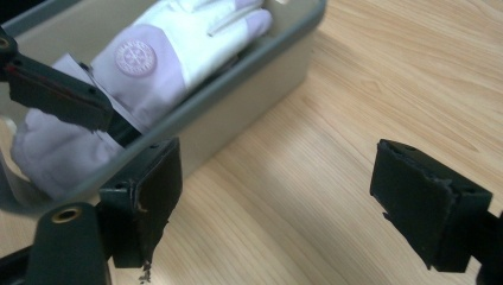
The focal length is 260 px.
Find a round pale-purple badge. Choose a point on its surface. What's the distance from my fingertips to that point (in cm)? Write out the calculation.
Where the fingertips would meet: at (271, 157), depth: about 11.2 cm
Round pale-purple badge: at (135, 54), depth: about 20.4 cm
Ahead = object depth - fingertip depth = 20.4 - 11.2 = 9.2 cm
Right of the fingertips: about -10.0 cm
Down from the fingertips: about -7.7 cm
Total distance = sqrt(ahead^2 + right^2 + down^2) = sqrt(9.2^2 + (-10.0)^2 + (-7.7)^2) = 15.6 cm
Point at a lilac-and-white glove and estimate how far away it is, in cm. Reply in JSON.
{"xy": [189, 33], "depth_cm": 21.0}
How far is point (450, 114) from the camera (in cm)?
23.3
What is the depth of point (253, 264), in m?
0.196
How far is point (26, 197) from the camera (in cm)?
15.8
